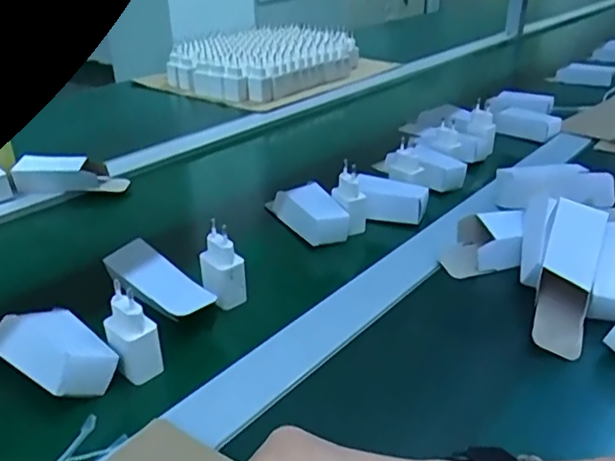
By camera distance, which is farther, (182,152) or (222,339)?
(182,152)

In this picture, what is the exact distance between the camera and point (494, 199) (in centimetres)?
71.2

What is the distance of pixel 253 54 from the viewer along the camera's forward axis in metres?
1.163

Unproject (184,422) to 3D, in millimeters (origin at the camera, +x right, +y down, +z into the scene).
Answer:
(-137, 214, 662)

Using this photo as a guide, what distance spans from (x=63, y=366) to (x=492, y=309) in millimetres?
362

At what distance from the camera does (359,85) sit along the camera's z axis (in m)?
1.386

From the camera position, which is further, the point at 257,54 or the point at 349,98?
the point at 349,98

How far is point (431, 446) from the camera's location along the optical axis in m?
0.620

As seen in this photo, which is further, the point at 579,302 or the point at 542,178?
the point at 542,178

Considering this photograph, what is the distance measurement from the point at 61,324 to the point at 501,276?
1.301 feet

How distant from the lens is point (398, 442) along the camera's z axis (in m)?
0.640

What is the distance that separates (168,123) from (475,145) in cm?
76.4

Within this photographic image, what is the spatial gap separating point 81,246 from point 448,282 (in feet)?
1.642

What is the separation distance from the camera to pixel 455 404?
58.8 centimetres

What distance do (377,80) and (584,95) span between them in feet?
1.485

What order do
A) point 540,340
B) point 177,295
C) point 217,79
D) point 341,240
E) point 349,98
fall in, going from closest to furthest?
point 540,340, point 177,295, point 341,240, point 217,79, point 349,98

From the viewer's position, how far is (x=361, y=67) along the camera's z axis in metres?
1.463

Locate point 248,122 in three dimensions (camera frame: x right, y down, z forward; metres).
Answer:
(-0.111, -0.201, 1.109)

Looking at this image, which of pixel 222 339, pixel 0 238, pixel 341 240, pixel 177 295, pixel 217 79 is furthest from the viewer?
pixel 217 79

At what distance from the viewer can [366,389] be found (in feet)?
2.105

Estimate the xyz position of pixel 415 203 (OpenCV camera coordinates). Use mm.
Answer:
(122, -31, 673)

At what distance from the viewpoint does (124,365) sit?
45.9 centimetres

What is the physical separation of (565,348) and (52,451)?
1.301 ft
